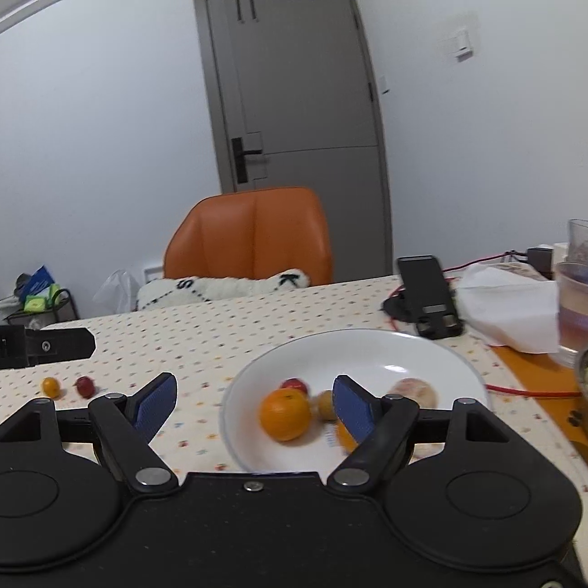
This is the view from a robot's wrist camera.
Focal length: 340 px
In a per-half count of items, which half's total, left or right, does the small red fruit @ (83,384) add to?
Answer: left
From this camera angle, which side of the tiny orange fruit @ (284,413) should you search to find the small red fruit @ (83,384): left or right?
Answer: left
